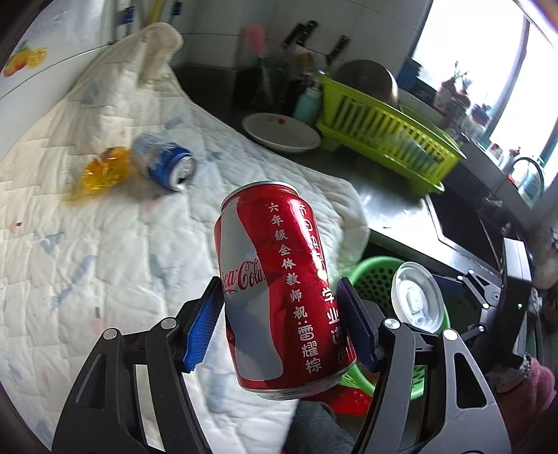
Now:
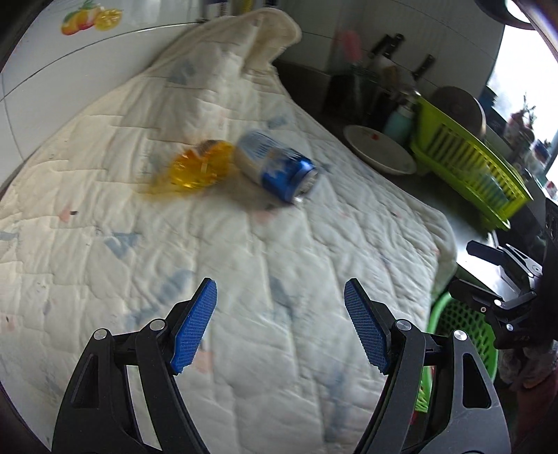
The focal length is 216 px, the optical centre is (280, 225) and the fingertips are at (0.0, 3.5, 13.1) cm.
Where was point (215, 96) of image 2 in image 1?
[113, 110]
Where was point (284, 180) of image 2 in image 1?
[161, 170]
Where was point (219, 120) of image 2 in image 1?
[121, 129]
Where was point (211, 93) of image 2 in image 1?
[110, 108]
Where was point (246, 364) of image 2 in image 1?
[129, 328]
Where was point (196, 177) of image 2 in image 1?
[102, 181]
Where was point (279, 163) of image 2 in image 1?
[157, 157]
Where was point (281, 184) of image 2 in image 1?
[159, 175]
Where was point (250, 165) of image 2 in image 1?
[140, 163]
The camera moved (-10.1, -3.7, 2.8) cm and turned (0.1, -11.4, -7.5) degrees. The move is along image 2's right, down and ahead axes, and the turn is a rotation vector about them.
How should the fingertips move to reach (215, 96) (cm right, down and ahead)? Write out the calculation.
In image 1: (113, 110)
Lens distortion: too large to triangulate
Depth ~ 24.9 cm
Right of the camera ~ -9.1 cm
Down from the camera ~ -17.9 cm
From the fingertips = (right, down, depth) - fingertips = (-9.1, -17.9, 24.9) - (0.0, 3.5, 13.1) = (-9.1, -21.4, 11.8) cm
Between the fingers? no
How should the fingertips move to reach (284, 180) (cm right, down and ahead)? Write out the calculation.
In image 1: (161, 170)
Lens distortion: too large to triangulate
Depth ~ 25.0 cm
Right of the camera ~ 0.5 cm
Down from the camera ~ -5.4 cm
From the fingertips = (right, down, depth) - fingertips = (0.5, -5.4, 25.0) - (0.0, 3.5, 13.1) = (0.5, -8.9, 11.9) cm
Between the fingers? no
